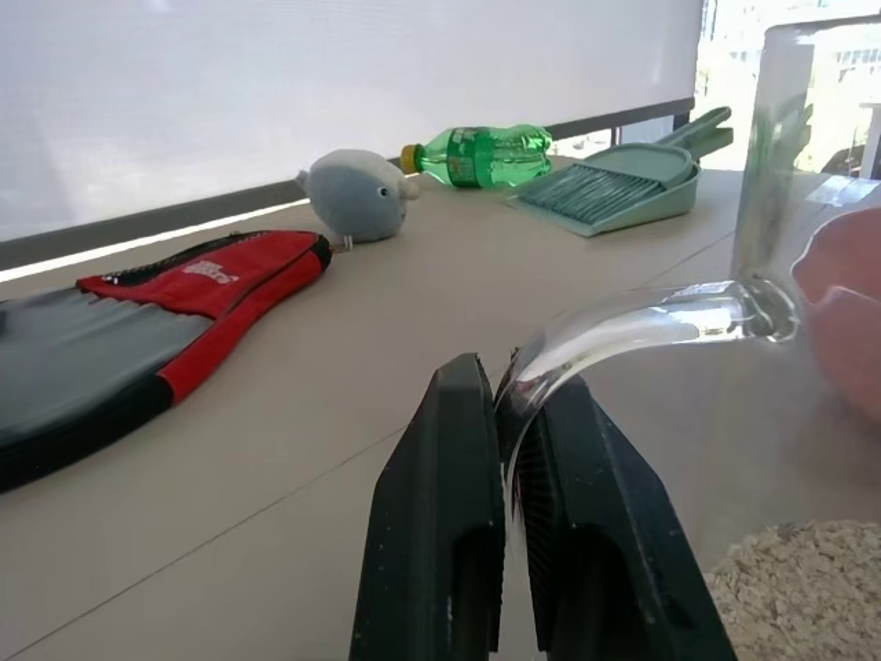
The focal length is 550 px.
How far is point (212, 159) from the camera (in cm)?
64.7
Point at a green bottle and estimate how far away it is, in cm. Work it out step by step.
Location: (470, 157)
Opposite edges: (400, 161), (545, 154)
Span in pixels = sqrt((545 - 400)^2 + (161 - 154)^2) = 145 px
Physical span ≈ 15.5 cm
Depth = focal length * physical span / span in pixels = 550 * 15.5 / 145 = 58.8 cm
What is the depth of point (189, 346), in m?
0.251
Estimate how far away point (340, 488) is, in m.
0.184
